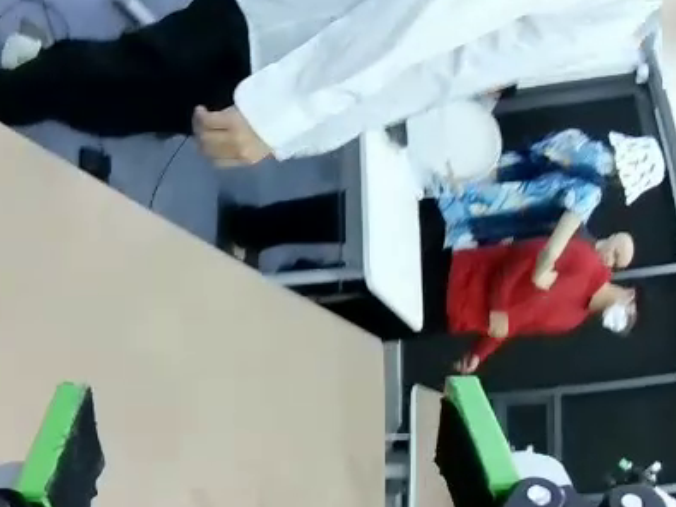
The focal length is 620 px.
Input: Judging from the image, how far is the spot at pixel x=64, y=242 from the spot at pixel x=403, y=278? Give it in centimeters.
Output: 114.8 centimeters
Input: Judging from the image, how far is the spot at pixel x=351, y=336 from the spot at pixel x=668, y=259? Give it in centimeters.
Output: 410.9 centimeters
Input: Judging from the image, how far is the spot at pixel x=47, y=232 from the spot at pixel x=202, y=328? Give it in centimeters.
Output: 22.2 centimeters
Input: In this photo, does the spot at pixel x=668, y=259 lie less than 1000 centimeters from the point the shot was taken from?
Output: Yes
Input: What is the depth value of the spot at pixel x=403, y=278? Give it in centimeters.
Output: 150.8 centimeters
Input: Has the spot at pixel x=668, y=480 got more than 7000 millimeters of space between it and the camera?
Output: No
